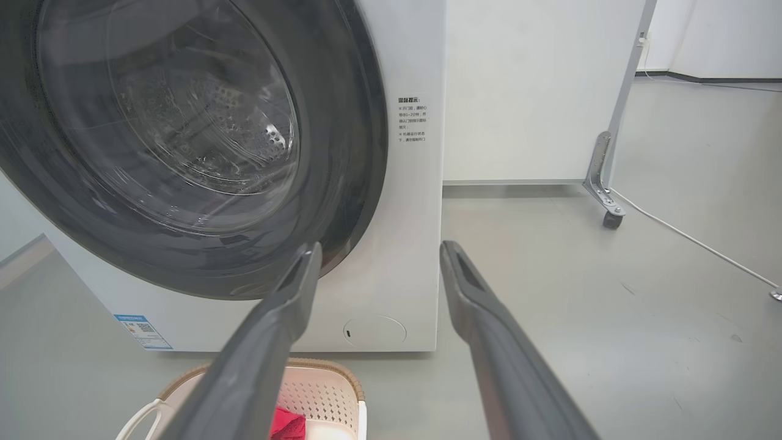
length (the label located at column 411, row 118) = 5.2 centimeters.
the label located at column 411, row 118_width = 3.7 centimeters.
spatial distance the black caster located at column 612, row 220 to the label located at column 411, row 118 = 81.4 centimeters.
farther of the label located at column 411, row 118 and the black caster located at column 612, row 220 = The black caster.
